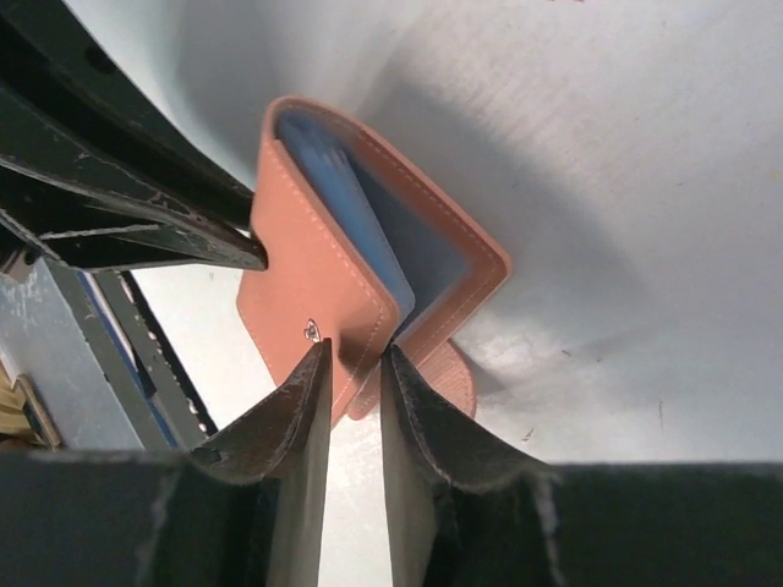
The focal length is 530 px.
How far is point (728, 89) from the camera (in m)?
0.102
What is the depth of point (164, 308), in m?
0.316
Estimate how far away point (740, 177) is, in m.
0.105
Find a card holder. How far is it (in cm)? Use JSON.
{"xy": [328, 294], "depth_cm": 14.7}
